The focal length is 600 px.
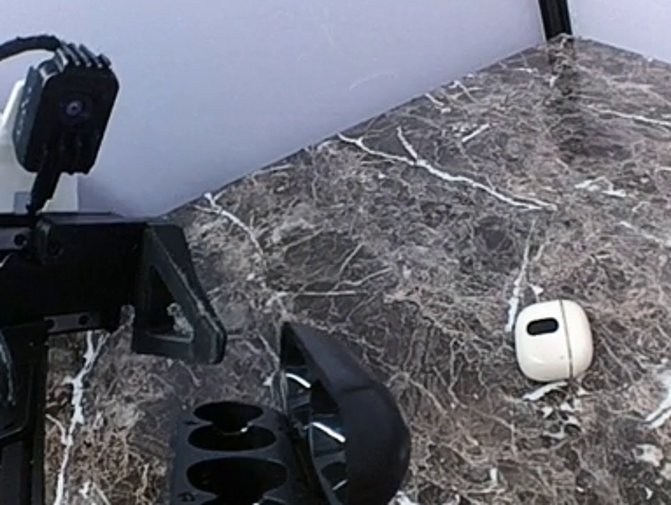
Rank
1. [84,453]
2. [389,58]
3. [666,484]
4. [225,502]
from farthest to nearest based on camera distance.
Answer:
[389,58] → [84,453] → [666,484] → [225,502]

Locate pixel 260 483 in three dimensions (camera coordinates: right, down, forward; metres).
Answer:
(-0.011, 0.037, 0.092)

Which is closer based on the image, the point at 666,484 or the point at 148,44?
the point at 666,484

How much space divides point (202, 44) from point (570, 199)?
16.23 inches

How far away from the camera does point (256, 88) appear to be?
666 millimetres

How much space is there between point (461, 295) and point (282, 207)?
22.5cm

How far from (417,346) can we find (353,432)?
303 mm

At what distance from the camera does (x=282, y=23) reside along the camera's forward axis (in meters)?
0.643

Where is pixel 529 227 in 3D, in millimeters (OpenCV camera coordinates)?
(148, -18, 441)

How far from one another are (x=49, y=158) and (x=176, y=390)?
22.1 centimetres

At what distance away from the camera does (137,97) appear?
2.016ft

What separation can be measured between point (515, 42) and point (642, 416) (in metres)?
0.621

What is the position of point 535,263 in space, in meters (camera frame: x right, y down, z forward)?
(0.141, 0.009, 0.409)

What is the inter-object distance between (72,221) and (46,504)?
0.215 meters

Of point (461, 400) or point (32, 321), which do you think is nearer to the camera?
point (32, 321)

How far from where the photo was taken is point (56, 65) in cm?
21.1

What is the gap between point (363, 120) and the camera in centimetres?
73.9

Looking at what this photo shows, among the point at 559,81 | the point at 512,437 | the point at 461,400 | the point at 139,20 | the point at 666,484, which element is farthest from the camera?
the point at 559,81

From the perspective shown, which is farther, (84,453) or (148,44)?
(148,44)

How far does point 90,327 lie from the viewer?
0.282m

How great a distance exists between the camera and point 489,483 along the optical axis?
11.35 inches

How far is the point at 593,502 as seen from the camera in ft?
0.857

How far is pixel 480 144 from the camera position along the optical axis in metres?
0.561
